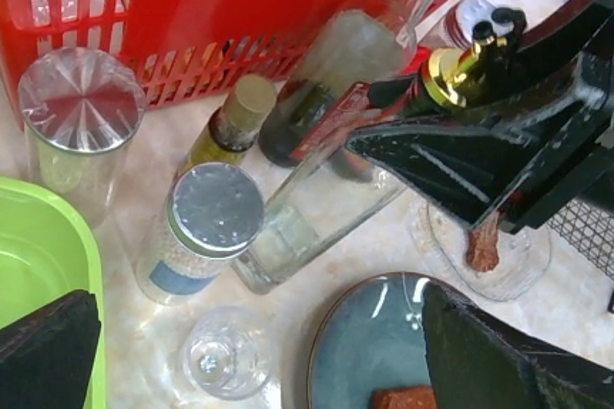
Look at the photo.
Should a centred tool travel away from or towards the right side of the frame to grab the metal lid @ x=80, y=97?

Away from

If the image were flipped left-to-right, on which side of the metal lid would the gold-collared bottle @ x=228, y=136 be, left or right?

Left

